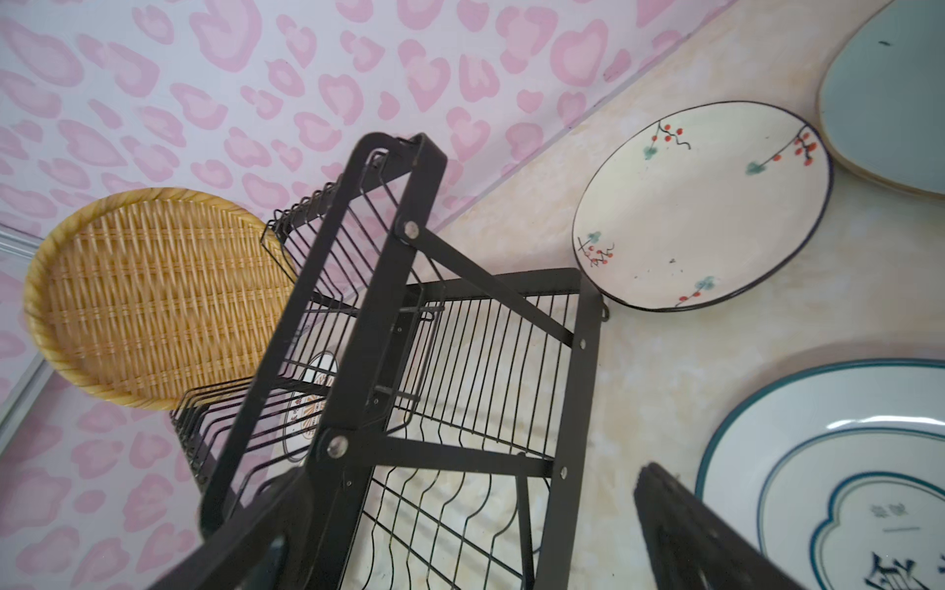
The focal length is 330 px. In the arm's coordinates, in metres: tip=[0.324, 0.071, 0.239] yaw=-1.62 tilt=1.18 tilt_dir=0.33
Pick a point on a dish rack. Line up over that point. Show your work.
Dish rack: pixel (389, 461)
Spot straight below the gripper: (679, 502)
Offset right in the image ≈ -0.066 m
Offset up in the image ≈ 0.014 m
Image right, in the arm's axes = (cos(yaw), sin(yaw)) = (cos(-1.62), sin(-1.62)) = (-0.049, -0.999)
Image up, in the arm's axes = (-sin(yaw), cos(yaw)) = (0.999, -0.049)
Move = offset right × image right + offset up × image up = -0.066 × (-0.049, -0.999) + 0.014 × (0.999, -0.049) = (0.017, 0.065) m
Goal = tip + move = (0.324, 0.071) + (0.017, 0.065) = (0.341, 0.136) m
Distance to move = √(0.017² + 0.065²) = 0.067 m
Lined up to begin with (within 0.02 m)? 0.067 ≥ 0.02, so no
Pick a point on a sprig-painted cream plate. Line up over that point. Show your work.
Sprig-painted cream plate: pixel (704, 203)
Spot straight below the gripper: (679, 502)
Offset right in the image ≈ 0.091 m
Offset up in the image ≈ 0.220 m
Image right, in the arm's axes = (cos(yaw), sin(yaw)) = (cos(-1.62), sin(-1.62)) = (-0.049, -0.999)
Image up, in the arm's axes = (-sin(yaw), cos(yaw)) = (0.999, -0.049)
Move = offset right × image right + offset up × image up = 0.091 × (-0.049, -0.999) + 0.220 × (0.999, -0.049) = (0.215, -0.102) m
Goal = tip + move = (0.324, 0.071) + (0.215, -0.102) = (0.539, -0.031) m
Distance to move = √(0.215² + (-0.102)²) = 0.238 m
Lined up to begin with (within 0.02 m)? 0.238 ≥ 0.02, so no
